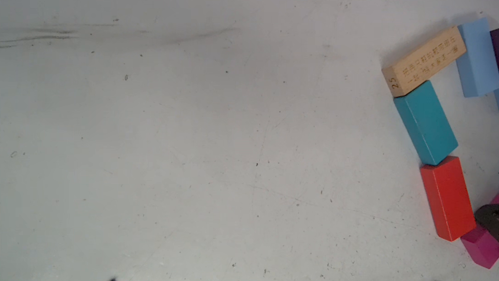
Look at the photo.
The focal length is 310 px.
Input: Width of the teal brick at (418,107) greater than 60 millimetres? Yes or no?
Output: no
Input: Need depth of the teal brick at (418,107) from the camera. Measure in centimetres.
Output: 24.5 centimetres
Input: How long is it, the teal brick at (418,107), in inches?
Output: 2.4 inches
